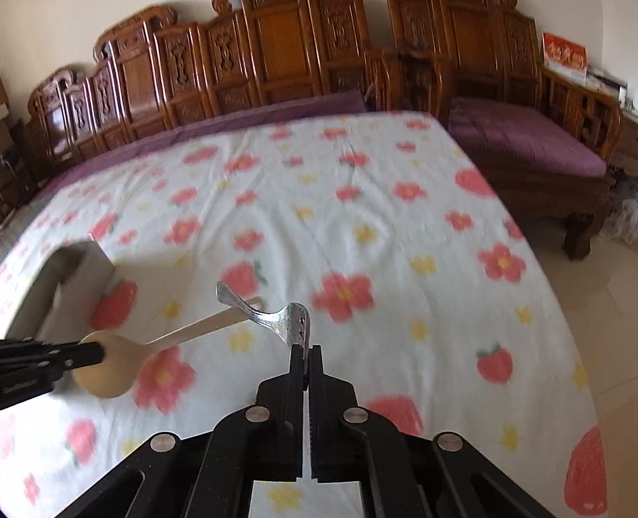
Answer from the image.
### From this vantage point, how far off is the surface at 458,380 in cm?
19.9

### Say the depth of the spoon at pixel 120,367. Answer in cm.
18.1

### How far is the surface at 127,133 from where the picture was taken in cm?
121.6

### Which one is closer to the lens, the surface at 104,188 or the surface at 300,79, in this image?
surface at 104,188

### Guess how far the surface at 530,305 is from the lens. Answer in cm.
23.3

